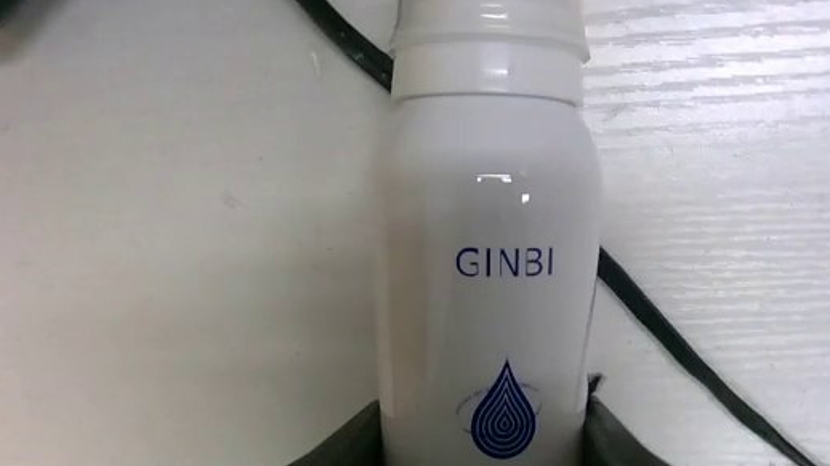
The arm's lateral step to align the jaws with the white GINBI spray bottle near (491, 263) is 0.002 meters to the right.
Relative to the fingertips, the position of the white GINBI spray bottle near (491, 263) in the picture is higher.
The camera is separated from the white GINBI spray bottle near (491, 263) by 0.107 meters.
